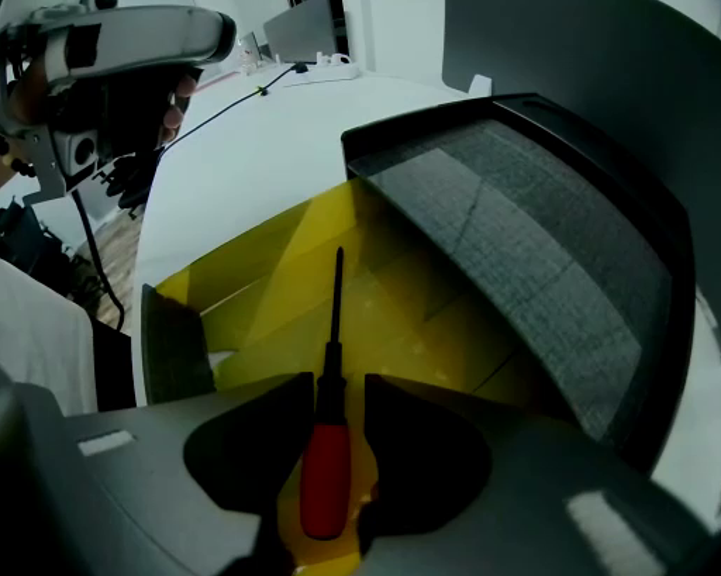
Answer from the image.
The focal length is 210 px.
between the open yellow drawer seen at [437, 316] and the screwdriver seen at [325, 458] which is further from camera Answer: open yellow drawer
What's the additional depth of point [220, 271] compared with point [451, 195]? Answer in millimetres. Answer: 24
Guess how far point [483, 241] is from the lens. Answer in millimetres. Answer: 86
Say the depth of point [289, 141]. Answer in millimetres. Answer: 249
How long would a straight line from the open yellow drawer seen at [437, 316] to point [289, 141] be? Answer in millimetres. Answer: 294
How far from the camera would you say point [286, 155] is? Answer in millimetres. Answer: 231
